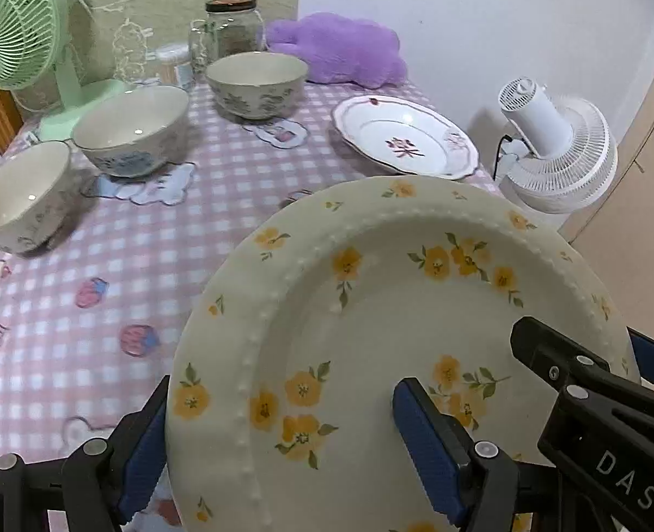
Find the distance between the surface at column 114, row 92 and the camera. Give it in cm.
Its depth is about 38.1 centimetres.
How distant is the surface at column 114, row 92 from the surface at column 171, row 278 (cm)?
About 36.8 centimetres apart.
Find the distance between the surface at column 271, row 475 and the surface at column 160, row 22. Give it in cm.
The distance is about 60.3 centimetres.
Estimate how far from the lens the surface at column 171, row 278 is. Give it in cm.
23.8 centimetres from the camera.
